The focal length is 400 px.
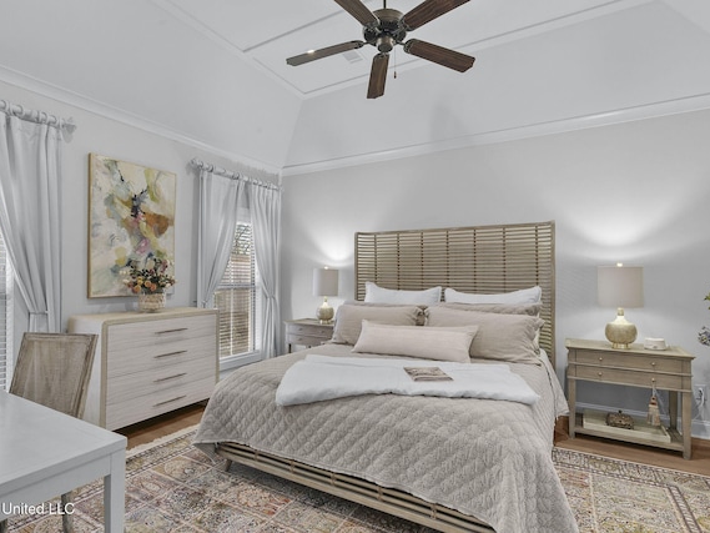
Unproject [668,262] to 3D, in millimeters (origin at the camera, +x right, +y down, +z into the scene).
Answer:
(2537, -31, 3152)

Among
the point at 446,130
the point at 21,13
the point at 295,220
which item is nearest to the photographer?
the point at 21,13

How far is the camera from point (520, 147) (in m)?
3.74

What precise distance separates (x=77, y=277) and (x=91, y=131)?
1.18 m

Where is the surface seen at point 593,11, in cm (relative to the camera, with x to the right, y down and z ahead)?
(173, -185, 284)

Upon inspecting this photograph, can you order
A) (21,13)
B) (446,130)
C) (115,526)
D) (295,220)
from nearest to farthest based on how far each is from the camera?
(115,526) < (21,13) < (446,130) < (295,220)

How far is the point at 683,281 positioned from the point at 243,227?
428 centimetres

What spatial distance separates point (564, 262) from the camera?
11.6 feet

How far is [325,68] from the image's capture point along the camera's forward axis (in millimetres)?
3740

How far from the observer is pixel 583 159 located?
3.48 m

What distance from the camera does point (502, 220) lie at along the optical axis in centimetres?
384

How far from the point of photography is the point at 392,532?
1.95 meters

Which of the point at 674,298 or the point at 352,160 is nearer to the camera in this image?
the point at 674,298

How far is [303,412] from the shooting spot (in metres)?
2.13

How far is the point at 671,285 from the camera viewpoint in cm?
314

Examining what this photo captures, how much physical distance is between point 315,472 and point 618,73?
143 inches

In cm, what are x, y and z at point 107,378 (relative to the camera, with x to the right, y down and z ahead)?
(-178, 81, 290)

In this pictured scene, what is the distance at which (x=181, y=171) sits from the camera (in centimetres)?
400

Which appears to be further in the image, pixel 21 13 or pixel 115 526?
pixel 21 13

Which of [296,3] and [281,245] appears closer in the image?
[296,3]

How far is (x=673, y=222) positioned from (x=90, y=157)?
471 cm

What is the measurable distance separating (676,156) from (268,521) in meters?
3.90

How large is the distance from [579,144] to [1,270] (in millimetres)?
4645
